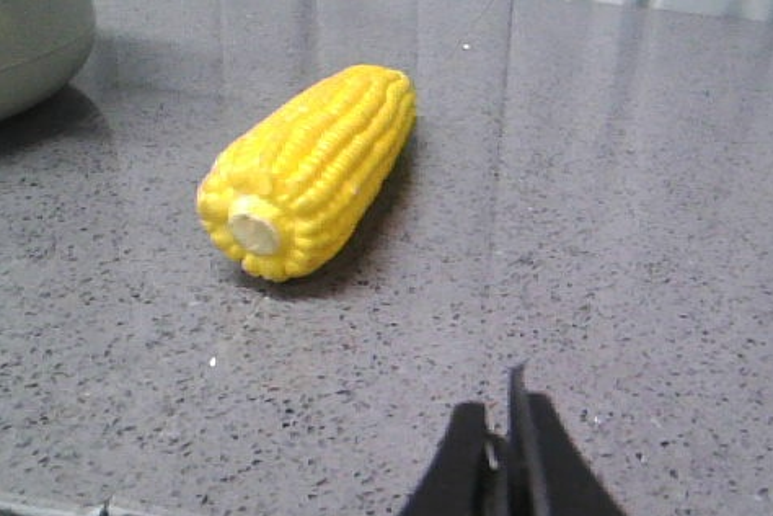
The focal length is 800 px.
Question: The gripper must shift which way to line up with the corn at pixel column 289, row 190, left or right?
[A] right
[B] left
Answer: B

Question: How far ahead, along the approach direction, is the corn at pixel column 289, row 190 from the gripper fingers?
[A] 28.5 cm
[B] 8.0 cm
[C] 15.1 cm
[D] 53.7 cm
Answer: C

